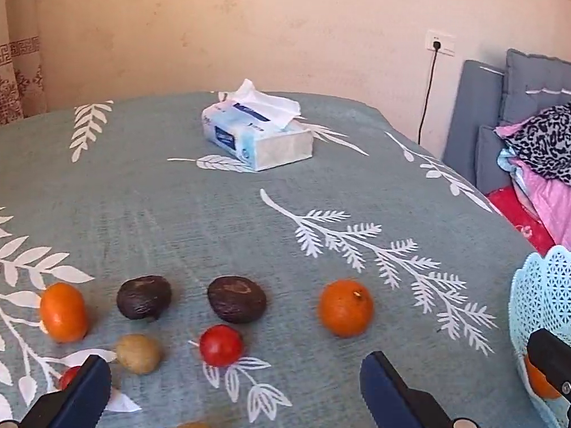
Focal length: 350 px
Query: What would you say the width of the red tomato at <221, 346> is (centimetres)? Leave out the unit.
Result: 2.7
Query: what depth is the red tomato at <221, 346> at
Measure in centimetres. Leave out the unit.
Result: 20.8
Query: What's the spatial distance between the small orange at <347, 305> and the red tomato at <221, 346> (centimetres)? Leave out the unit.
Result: 8.7
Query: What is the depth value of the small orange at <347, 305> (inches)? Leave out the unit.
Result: 8.8
